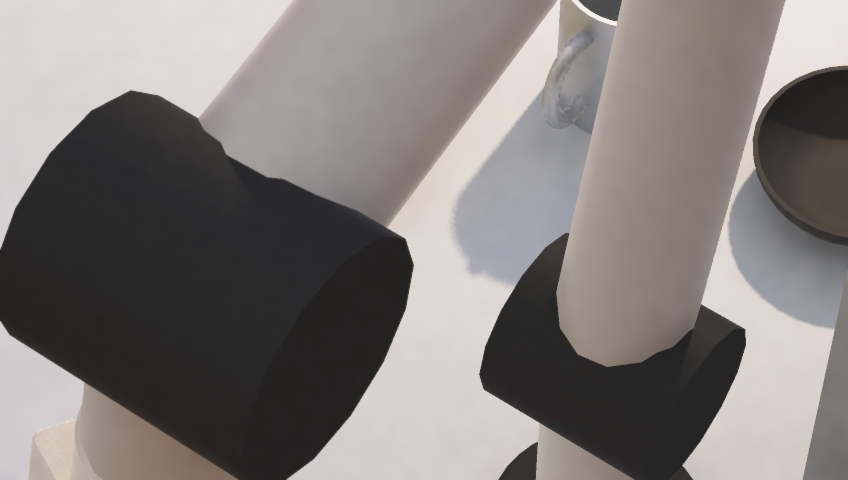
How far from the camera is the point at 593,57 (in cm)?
162.0

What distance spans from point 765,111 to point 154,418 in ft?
2.770

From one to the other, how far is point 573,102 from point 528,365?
35.2 cm

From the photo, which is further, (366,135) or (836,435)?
(836,435)

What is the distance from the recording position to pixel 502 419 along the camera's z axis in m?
1.566

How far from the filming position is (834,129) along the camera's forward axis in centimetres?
167.2

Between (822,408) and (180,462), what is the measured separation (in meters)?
0.644

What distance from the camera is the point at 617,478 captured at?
54.72 inches

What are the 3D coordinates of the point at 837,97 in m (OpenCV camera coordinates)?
(0.245, -0.084, 1.670)

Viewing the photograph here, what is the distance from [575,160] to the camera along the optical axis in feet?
5.471

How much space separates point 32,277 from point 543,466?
1.998 ft

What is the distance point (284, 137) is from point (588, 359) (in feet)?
1.586

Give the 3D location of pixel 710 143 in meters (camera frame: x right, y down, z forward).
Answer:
(0.124, -0.042, 1.218)

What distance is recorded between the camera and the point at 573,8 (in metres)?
1.603

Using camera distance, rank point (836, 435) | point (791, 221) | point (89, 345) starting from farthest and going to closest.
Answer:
point (791, 221)
point (836, 435)
point (89, 345)

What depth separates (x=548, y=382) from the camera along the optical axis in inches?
52.41

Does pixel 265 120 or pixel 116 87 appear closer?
pixel 265 120

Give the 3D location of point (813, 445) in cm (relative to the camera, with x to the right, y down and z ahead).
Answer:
(20.6, 10.9, 149.1)

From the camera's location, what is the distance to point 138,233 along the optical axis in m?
0.836

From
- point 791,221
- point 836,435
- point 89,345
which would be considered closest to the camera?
point 89,345

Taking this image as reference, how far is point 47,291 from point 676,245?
0.470m

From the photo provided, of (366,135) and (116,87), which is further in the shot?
(116,87)

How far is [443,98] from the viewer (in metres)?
0.886
